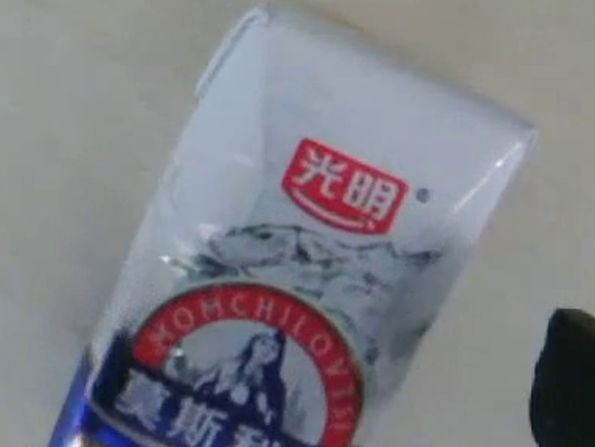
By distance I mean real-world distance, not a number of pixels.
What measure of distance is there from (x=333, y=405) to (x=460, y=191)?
37 mm

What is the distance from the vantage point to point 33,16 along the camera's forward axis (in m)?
0.15

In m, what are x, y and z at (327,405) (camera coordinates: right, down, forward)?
(0.004, 0.027, 0.119)

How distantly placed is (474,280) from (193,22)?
7.9 cm

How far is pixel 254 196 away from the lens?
0.367ft

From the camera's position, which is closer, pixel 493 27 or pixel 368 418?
pixel 368 418

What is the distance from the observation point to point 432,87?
0.11m

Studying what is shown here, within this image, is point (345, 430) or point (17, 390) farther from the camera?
point (17, 390)

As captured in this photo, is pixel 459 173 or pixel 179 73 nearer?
pixel 459 173

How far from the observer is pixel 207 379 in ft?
0.39

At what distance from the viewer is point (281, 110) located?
109mm

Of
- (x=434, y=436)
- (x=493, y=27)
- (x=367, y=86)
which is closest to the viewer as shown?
(x=367, y=86)

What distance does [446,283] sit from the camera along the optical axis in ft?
0.38

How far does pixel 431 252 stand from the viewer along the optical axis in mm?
114

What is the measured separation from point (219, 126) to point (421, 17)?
0.06 metres

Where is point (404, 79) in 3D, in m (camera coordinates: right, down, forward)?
(0.016, -0.021, 0.112)

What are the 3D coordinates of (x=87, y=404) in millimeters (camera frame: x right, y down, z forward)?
(-34, 29, 124)

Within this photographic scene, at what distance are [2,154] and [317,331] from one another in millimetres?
80

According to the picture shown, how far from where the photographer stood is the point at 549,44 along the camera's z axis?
5.96 inches

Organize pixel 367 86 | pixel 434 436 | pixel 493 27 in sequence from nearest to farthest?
pixel 367 86 → pixel 493 27 → pixel 434 436

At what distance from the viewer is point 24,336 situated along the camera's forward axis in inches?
6.51

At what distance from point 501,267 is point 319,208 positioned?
0.07m
